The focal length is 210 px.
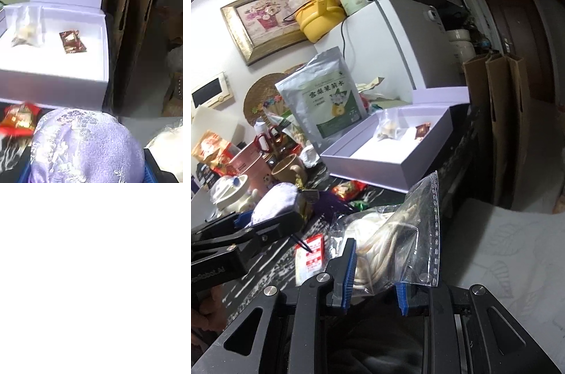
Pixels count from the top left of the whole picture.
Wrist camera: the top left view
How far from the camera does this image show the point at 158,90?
1535 millimetres

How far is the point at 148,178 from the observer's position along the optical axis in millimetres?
90

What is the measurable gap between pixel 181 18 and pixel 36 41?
173.2cm

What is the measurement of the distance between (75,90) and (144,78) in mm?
1420

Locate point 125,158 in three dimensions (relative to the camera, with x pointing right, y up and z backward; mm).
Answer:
(16, -30, -93)

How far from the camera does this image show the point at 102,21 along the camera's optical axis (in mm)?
418

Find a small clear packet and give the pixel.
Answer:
[27, 28]

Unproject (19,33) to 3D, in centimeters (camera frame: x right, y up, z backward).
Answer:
(-13.7, 11.2, -38.0)

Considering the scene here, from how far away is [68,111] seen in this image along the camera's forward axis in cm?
11.3

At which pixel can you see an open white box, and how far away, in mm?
(31, 73), 252 mm

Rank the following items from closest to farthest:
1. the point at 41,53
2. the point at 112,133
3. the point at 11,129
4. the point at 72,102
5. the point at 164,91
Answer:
the point at 112,133 → the point at 11,129 → the point at 72,102 → the point at 41,53 → the point at 164,91

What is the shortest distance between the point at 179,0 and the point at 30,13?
111.33 inches

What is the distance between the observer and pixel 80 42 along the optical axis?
40.8 centimetres

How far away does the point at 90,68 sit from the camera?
36.8 cm

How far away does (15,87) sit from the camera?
0.268m

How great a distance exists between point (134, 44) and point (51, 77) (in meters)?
0.675

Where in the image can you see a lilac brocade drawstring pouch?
[86,160]

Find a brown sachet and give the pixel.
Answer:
(74, 42)

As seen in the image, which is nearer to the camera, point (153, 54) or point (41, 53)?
point (41, 53)

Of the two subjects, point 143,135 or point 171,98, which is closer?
point 143,135

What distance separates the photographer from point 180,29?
1.718 metres
